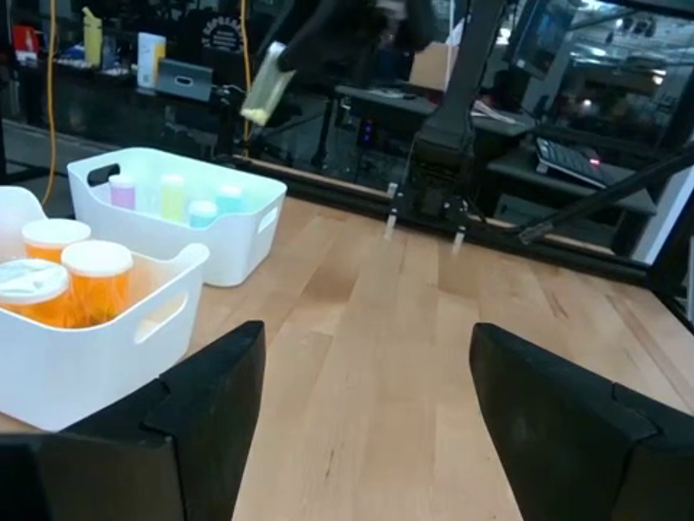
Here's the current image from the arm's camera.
Q: Is the spot at pixel (146, 165) less than 40 in away from where the picture was taken?
A: Yes.
Q: What distance separates the spot at pixel (29, 94) from the camera? Report lengths in inches.
A: 115.8
Q: If you measured straight from the spot at pixel (214, 392) to the spot at pixel (340, 41) with a ruler, what would you get? Report lengths in inches.
A: 14.4
Q: Tell me the distance from the camera to the spot at pixel (467, 54). Report lengths in inches.
A: 26.2
Q: Estimate the camera's range to the spot at pixel (214, 392). Report lengths in inches.
A: 2.9
Q: Depth-wise, which is further back, the spot at pixel (620, 368) or the spot at pixel (340, 41)?
A: spot at pixel (620, 368)
Q: For this image, determine the depth of the spot at pixel (587, 38). Report lengths in inches.
A: 103.7
Q: Straight-line distance, the spot at pixel (29, 94) to the spot at pixel (620, 368)? Report lengths in inches.
A: 141.7
